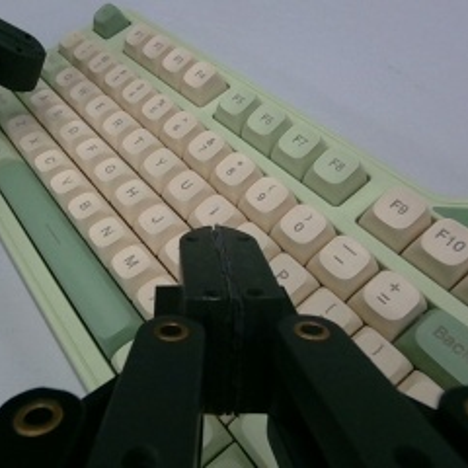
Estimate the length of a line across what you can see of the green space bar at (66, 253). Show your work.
Real span: about 1.6 cm
Edge pixels: (49, 265), (83, 242)
Span in pixels = sqrt((83 - 49)^2 + (265 - 242)^2) = 41 px
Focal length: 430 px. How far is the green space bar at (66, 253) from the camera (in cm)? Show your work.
Distance = focal length * real span / span in pixels = 430 * 1.6 / 41 = 16.8 cm
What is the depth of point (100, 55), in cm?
24.0
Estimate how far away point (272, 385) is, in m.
0.071
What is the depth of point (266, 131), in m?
0.179
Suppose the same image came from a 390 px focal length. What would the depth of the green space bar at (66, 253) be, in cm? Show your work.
Distance = focal length * real span / span in pixels = 390 * 1.6 / 41 = 15.2 cm
